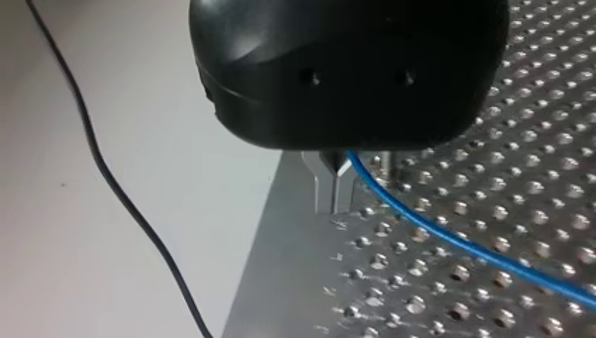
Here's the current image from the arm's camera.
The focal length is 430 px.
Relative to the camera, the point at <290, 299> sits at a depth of 22.3cm.
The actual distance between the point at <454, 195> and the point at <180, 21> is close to 31.7cm.
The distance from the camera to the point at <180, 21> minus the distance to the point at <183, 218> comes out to 15.3cm.
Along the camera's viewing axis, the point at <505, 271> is 21.6cm out.
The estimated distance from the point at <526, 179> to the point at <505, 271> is 6.2cm.
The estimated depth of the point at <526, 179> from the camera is 24.7cm.
